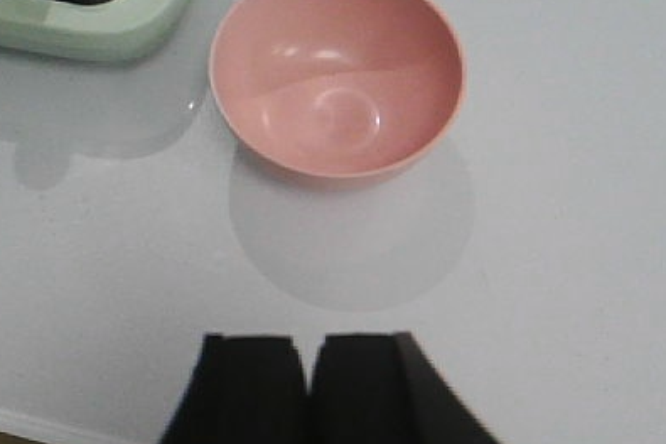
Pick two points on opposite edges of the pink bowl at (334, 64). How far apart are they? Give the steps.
True size ≈ 13.4 cm
Edge pixels: (209, 72), (464, 72)
Size in the image = 464 − 209 = 255 px
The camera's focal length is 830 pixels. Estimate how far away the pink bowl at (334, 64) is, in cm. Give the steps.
Depth = focal length × true size ÷ size in the image = 830 × 13.4 ÷ 255 = 43.6 cm
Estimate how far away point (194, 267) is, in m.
0.439
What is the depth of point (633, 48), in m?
0.513
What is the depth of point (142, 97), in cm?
48.8
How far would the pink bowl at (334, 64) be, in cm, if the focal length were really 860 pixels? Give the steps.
Depth = focal length × true size ÷ size in the image = 860 × 13.4 ÷ 255 = 45.2 cm
